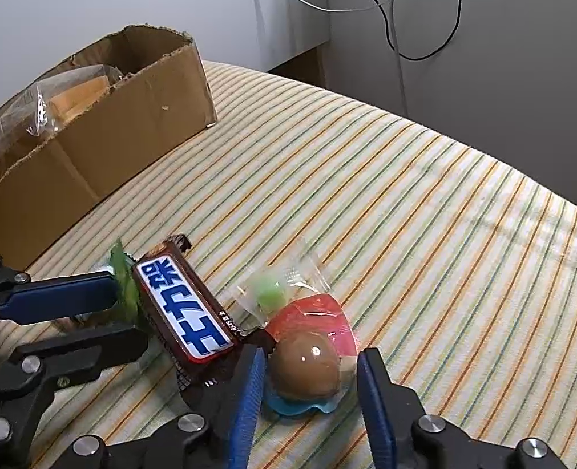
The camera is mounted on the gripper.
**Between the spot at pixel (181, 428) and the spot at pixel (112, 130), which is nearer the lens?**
the spot at pixel (181, 428)

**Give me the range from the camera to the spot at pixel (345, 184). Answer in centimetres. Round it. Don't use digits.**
eighteen centimetres

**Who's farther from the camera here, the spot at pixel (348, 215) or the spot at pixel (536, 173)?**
the spot at pixel (536, 173)

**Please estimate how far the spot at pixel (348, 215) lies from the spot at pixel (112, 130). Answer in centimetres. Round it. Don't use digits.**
fourteen centimetres

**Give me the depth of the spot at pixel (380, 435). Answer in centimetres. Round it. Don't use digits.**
seven centimetres

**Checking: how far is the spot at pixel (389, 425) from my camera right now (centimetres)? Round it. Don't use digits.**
seven centimetres

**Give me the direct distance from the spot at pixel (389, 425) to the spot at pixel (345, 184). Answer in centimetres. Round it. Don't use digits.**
thirteen centimetres

